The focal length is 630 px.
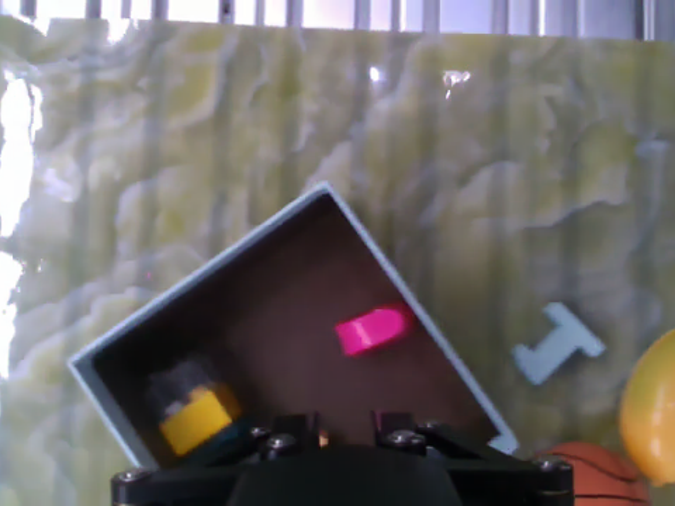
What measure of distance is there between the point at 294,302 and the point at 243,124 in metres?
0.108

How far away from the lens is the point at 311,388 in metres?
0.354

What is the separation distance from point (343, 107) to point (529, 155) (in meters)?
0.110

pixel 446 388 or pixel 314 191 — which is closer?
pixel 314 191

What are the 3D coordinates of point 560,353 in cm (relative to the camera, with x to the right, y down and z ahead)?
(11.8, 5.3, 33.4)

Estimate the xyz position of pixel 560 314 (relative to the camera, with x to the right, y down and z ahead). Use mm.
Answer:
(119, 33, 338)

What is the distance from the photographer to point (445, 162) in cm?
36.1

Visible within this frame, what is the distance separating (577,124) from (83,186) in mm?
285

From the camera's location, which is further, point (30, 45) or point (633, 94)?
point (30, 45)

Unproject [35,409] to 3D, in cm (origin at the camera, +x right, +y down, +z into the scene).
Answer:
(-16.9, 8.8, 36.4)

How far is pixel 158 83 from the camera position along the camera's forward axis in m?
0.374

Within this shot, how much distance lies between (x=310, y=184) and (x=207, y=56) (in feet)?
0.319

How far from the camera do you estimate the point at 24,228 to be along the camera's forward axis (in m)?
0.373

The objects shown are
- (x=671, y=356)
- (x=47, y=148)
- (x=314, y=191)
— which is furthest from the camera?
(x=47, y=148)

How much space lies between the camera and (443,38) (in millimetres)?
366

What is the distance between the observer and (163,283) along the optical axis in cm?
36.5

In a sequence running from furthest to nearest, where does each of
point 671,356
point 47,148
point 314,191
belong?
point 47,148
point 671,356
point 314,191

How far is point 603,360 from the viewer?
34.7 cm

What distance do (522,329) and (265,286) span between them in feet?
0.478

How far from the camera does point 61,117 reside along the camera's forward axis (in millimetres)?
376

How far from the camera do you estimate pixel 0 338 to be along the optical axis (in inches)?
14.52

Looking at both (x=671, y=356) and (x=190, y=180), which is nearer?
(x=671, y=356)

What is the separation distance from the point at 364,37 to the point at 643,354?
0.779 feet
